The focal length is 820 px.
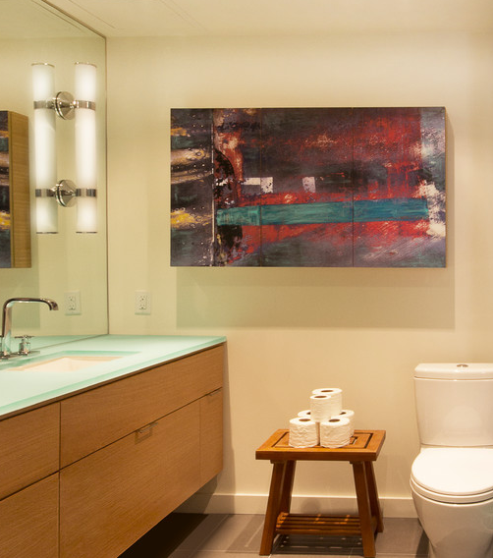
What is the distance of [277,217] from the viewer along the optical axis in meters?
3.62

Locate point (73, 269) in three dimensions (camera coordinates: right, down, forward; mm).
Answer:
(-724, -38, 3421)

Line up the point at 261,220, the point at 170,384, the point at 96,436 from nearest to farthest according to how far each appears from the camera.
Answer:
the point at 96,436
the point at 170,384
the point at 261,220

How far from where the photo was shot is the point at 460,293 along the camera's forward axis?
3.62m

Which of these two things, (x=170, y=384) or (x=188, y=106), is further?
(x=188, y=106)

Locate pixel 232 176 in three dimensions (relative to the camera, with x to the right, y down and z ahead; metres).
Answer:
(-0.06, -0.46, 3.65)

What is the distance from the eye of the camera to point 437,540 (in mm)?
2765

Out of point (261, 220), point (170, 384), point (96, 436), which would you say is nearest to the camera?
point (96, 436)

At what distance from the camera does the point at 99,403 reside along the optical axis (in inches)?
96.2

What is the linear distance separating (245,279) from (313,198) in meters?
0.50

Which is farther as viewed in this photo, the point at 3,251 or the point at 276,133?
the point at 276,133

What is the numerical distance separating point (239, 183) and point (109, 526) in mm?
1681

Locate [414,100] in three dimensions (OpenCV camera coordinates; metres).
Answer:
(0.75, -0.80, 3.67)

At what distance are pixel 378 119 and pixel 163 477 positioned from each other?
1.76 meters

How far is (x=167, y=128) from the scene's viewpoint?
3849 mm

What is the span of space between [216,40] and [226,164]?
1.98 feet

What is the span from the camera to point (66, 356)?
308 centimetres

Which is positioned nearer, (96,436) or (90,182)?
(96,436)

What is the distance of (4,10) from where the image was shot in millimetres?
2945

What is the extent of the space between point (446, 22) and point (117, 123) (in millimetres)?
1551

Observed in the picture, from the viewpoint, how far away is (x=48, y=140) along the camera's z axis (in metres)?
3.17

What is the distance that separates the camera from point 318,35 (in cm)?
373

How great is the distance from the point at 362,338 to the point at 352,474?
0.63 metres
